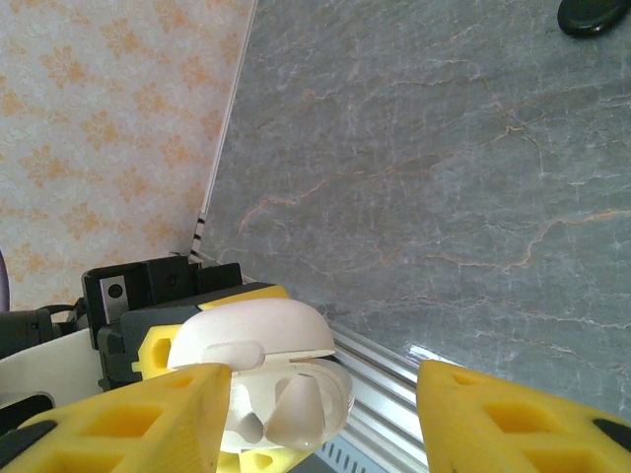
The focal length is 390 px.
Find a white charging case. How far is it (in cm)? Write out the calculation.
Location: (290, 396)
Edge pixels: (231, 304), (289, 446)
Size in pixels = √((289 − 231)² + (446 − 304)²) = 153 px
Real size ≈ 4.0 cm
Depth = focal length × real size ÷ size in pixels = 390 × 4.0 ÷ 153 = 10.2 cm
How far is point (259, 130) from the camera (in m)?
0.583
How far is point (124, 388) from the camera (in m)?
0.075
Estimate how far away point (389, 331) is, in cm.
40.7
